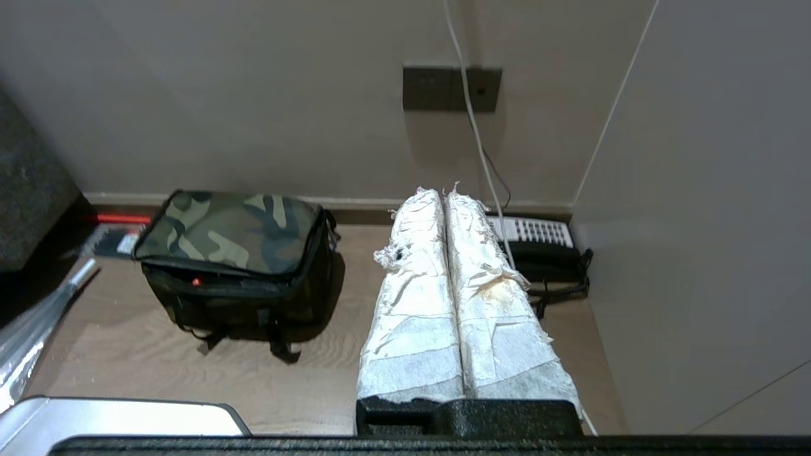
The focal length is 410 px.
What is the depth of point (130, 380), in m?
0.75
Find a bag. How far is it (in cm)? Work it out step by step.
Location: (235, 251)
Endpoints: (133, 252), (331, 288)
Size in the image = sqrt((331 - 133)^2 + (288 - 252)^2) = 201 px
Actual size: about 36.3 cm
Distance = focal length * actual size / size in the image = 410 * 36.3 / 201 = 74.0 cm
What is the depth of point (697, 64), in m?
0.55
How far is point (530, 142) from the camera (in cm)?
84.1
